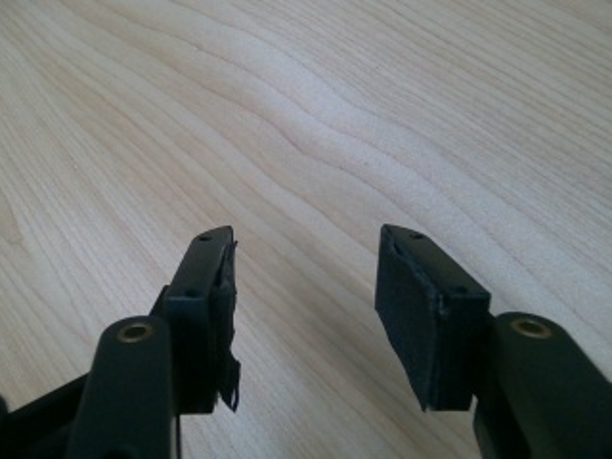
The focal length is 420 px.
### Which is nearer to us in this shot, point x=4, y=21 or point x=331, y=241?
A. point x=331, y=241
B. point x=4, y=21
A.

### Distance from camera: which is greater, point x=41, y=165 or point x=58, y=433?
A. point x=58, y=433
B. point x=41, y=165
B.

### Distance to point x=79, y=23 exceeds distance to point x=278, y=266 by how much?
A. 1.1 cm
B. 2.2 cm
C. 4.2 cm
C.

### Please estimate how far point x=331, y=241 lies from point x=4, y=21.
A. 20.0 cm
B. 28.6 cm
A.

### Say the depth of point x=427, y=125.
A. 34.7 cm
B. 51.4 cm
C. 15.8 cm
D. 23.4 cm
C.

